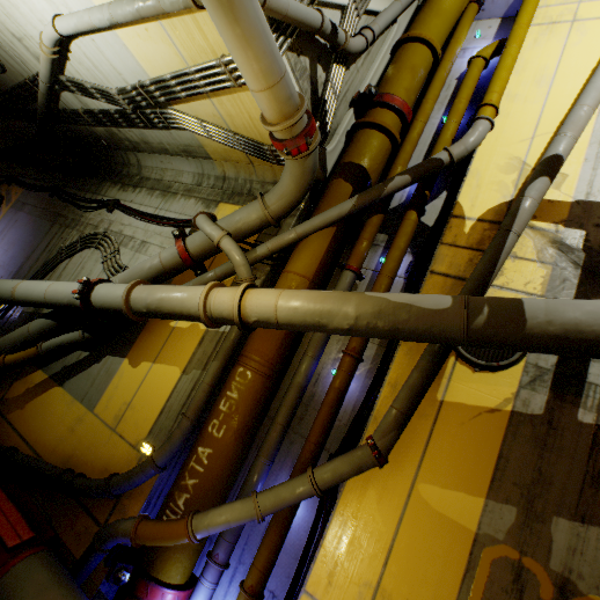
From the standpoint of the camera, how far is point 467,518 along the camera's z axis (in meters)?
3.99

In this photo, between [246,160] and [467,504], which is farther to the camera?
[246,160]

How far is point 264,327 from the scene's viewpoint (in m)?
4.58

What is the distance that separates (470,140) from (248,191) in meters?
3.91

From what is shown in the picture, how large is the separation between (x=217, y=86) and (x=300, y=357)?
165 inches

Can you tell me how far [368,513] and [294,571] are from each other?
1.32 m

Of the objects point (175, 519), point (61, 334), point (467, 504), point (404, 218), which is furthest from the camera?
point (61, 334)

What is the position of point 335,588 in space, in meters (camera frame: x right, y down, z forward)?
(0.35, 3.01, 4.13)

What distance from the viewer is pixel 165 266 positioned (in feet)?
20.2

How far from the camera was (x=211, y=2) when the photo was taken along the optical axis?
3.34m

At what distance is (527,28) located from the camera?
5.90 meters

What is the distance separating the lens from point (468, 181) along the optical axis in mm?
5533

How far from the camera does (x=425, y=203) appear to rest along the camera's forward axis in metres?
5.79

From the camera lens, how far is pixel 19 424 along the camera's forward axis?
22.2 feet

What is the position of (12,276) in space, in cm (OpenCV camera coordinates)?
(-741, -62, 906)

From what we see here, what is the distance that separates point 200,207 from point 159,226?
3.47 feet

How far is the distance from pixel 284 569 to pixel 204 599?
0.99 meters

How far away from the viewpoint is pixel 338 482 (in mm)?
4210

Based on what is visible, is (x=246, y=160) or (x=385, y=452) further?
(x=246, y=160)

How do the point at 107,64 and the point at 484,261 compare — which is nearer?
the point at 484,261

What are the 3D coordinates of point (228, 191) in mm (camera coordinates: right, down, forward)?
(-1474, -2232, 7379)

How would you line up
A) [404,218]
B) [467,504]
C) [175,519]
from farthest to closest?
[404,218]
[175,519]
[467,504]

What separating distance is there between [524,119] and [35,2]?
7698 mm
